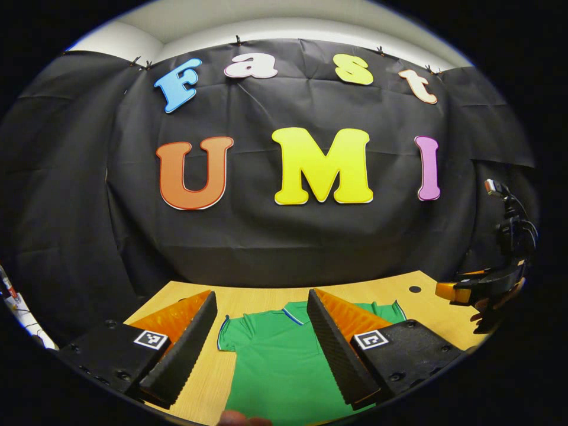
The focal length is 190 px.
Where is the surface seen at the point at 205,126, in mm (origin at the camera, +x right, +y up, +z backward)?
(-272, 350, -564)

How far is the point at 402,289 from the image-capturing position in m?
0.51

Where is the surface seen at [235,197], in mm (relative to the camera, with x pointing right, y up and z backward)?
(-154, 57, -582)

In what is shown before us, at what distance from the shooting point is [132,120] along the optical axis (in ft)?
1.58

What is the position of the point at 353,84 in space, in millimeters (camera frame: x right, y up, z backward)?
(297, 587, -556)

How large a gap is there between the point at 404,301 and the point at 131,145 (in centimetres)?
113.3

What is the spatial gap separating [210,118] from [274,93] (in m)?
0.25

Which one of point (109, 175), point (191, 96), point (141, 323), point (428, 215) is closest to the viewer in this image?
point (141, 323)

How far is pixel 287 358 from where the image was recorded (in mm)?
274

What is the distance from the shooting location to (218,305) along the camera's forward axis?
1.567 feet

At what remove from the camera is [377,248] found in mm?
607

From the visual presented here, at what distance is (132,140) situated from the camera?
0.50 meters

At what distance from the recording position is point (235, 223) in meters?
0.59

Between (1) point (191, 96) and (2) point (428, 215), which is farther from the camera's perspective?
(2) point (428, 215)

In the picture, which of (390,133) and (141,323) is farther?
(390,133)

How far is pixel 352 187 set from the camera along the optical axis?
579mm

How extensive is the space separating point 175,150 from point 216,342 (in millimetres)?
681

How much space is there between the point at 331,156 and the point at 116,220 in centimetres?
81.5

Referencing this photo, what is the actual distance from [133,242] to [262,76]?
2.885 ft

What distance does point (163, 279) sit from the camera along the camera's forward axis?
0.59 meters

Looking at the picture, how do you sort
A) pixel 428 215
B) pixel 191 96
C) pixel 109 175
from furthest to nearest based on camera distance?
pixel 428 215 > pixel 191 96 > pixel 109 175

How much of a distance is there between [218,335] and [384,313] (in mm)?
441
